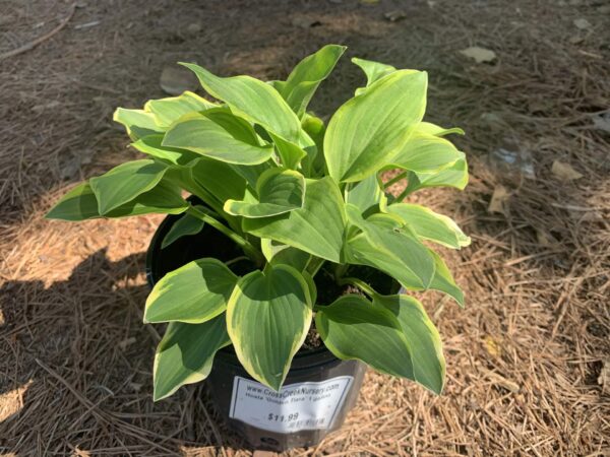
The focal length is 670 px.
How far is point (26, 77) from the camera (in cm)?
84.3
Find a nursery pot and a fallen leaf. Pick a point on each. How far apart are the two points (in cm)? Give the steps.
Nursery pot: at (246, 396), depth: about 45.2 cm
Fallen leaf: at (479, 54), depth: about 85.9 cm
Gap in the image plane: about 42.7 cm
Depth gap = 85.9 - 45.2 = 40.7 cm
Distance = sqrt(gap in the image plane^2 + depth gap^2) = sqrt(42.7^2 + 40.7^2) = 59.0 cm
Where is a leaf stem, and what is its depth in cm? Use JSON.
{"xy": [229, 234], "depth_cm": 44.4}
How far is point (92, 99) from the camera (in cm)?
80.6
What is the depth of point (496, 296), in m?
0.611
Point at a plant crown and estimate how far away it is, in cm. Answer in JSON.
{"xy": [289, 218], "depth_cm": 38.0}
